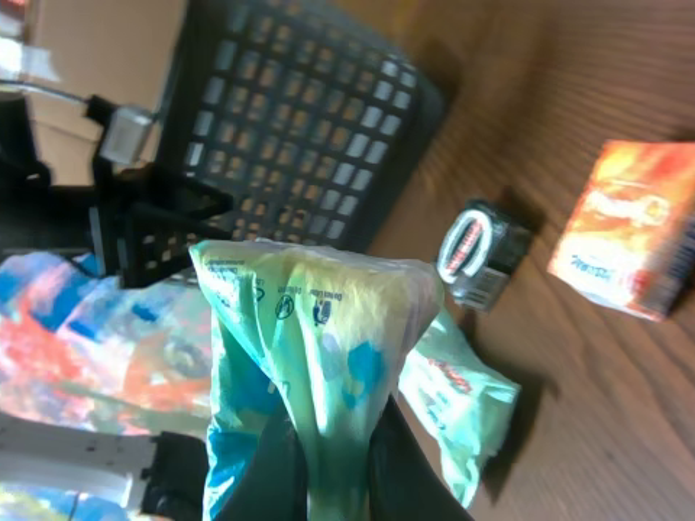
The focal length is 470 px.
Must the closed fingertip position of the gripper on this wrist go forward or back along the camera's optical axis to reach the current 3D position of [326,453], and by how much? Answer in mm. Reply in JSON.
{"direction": "back", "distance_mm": 17}

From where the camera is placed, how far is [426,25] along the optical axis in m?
0.691

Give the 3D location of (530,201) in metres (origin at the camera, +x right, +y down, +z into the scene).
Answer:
(0.125, -0.040, 0.330)

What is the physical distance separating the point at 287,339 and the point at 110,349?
1089mm

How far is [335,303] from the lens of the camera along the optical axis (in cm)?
8.5

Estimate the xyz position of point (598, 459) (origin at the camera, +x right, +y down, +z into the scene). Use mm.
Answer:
(114, 91, 220)

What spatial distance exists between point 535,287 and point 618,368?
7.9 cm

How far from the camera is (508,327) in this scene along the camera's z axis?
0.307m

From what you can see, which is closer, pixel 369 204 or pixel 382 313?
pixel 382 313

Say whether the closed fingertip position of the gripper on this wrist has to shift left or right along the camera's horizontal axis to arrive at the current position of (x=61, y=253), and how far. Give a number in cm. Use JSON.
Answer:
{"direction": "left", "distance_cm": 23.1}

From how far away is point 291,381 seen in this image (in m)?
0.083

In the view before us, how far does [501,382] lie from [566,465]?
4.8 cm

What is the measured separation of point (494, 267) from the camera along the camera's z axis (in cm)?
31.6

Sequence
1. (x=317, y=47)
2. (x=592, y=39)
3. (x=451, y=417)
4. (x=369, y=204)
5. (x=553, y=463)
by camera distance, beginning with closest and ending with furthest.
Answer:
(x=553, y=463) < (x=451, y=417) < (x=592, y=39) < (x=317, y=47) < (x=369, y=204)

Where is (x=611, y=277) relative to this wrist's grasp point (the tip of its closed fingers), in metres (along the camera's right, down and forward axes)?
(0.123, -0.027, 0.120)

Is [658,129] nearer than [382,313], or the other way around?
[382,313]

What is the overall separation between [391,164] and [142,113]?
0.276 meters

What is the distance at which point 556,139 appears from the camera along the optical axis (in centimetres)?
32.6

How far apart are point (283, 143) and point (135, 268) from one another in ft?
0.706

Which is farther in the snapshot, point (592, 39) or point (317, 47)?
point (317, 47)

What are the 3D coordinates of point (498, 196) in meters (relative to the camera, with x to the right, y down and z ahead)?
(0.116, -0.050, 0.368)

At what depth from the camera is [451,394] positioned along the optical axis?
0.277 meters

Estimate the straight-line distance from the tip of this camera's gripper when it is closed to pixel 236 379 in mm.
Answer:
24

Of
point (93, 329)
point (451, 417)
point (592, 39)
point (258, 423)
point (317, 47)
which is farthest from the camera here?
point (93, 329)

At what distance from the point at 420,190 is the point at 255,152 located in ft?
0.593

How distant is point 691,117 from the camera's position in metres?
0.235

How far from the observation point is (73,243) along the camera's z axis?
0.369 metres
